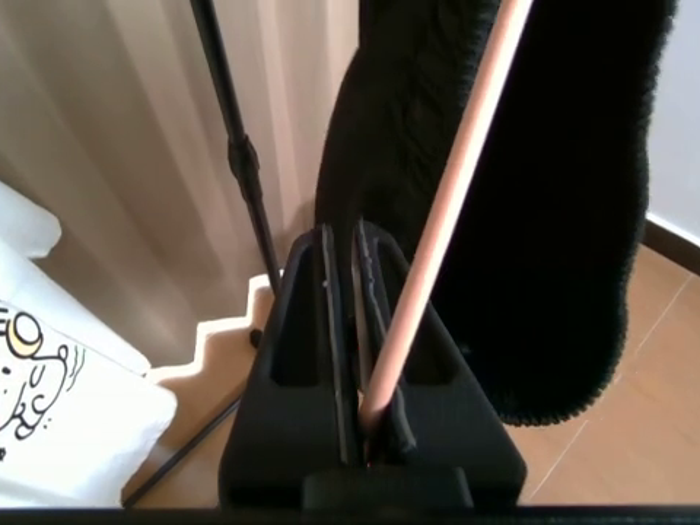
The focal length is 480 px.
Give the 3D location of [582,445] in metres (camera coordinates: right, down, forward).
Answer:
(0.557, 0.442, 1.196)

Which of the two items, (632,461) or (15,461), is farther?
(632,461)

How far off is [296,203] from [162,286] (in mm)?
395

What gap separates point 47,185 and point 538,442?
118.6 cm

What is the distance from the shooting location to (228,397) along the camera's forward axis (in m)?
1.24

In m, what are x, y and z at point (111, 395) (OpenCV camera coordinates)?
(-0.370, 0.207, 0.706)

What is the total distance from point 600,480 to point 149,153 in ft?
3.94

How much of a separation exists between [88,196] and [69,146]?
0.314 ft

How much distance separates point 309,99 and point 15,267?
2.159ft

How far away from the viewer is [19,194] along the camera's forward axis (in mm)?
583

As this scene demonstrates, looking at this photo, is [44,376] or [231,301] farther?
[231,301]

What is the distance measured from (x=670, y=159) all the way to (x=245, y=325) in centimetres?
121.6

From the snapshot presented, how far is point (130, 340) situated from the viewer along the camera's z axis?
0.99m

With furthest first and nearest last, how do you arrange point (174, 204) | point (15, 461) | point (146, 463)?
point (146, 463) > point (174, 204) > point (15, 461)

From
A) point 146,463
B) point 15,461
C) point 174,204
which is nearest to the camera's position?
point 15,461

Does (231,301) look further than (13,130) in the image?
Yes

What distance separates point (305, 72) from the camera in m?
0.94

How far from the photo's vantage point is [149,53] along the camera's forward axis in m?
0.66

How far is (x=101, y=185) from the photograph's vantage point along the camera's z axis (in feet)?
2.50

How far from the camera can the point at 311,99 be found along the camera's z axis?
3.298 feet

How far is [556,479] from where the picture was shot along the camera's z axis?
45.14 inches

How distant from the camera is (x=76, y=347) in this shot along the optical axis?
0.63 meters

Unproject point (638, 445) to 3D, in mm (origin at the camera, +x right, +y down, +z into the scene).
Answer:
(685, 438, 1197)
